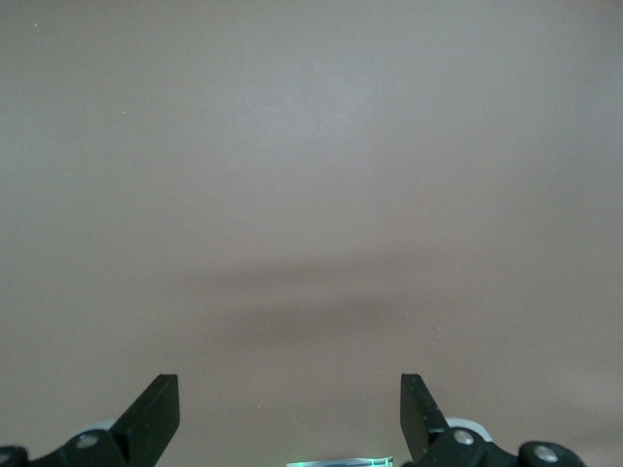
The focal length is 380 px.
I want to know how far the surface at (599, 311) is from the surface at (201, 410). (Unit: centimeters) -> ~71.3 cm
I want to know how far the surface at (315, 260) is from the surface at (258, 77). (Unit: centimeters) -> ~29.8 cm
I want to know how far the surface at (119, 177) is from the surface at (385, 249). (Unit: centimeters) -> ~44.2 cm
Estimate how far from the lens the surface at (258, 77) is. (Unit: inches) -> ~22.5 in
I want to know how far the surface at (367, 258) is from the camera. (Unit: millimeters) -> ~621 mm
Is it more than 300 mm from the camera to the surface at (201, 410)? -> Yes
